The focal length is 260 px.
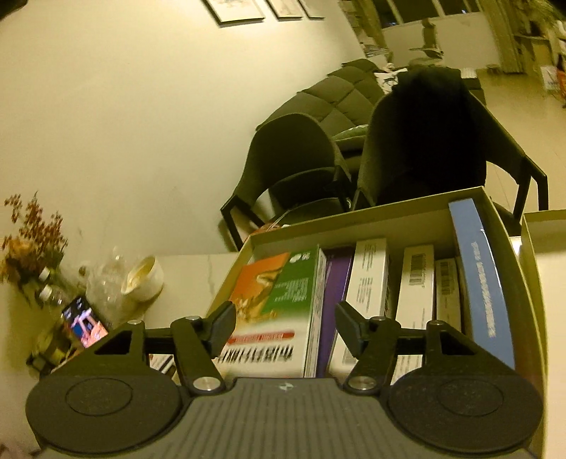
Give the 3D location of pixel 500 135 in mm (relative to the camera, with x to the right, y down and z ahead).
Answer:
(549, -280, 464)

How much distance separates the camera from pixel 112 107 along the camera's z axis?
0.67 metres

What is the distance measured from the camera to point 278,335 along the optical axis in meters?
0.18

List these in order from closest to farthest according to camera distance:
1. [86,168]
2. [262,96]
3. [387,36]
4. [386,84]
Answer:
[86,168], [262,96], [386,84], [387,36]

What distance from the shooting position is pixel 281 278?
22.3cm

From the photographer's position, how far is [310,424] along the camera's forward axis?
1.68 inches

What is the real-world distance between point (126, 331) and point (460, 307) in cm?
21.5

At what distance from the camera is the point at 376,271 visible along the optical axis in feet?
0.67

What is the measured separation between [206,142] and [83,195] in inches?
21.75

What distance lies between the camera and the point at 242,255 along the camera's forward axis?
0.27m

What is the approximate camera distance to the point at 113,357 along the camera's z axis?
58 millimetres

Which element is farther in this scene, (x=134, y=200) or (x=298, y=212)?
(x=298, y=212)

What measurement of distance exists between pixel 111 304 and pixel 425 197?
0.60m

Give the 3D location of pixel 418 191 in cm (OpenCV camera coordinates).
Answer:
(39.4, -16.0, 70.9)

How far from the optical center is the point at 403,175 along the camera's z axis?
2.289 feet

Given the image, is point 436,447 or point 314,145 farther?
point 314,145

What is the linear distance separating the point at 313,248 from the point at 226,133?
1.03 meters

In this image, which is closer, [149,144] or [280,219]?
[149,144]

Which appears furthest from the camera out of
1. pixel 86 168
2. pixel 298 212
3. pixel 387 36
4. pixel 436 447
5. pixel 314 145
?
pixel 387 36

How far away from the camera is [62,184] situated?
1.822 feet

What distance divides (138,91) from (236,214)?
2.124 ft

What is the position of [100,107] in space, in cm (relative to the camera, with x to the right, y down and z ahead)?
(-61.7, -46.0, 63.1)
